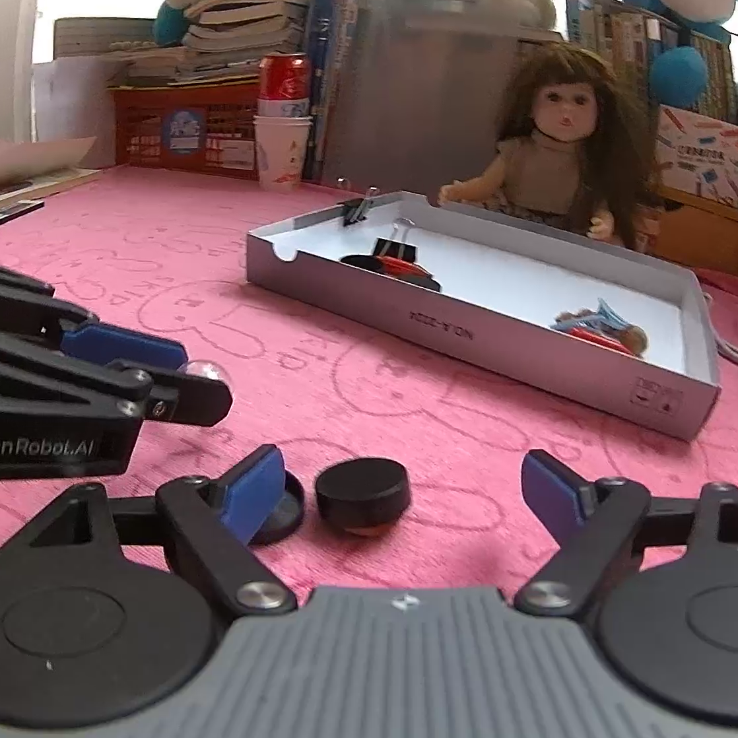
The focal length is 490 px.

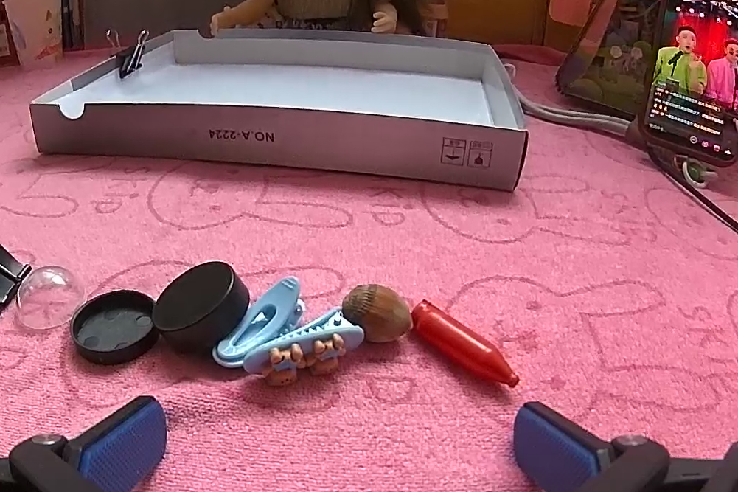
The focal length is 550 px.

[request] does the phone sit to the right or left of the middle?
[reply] right
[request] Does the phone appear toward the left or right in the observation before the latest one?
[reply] left
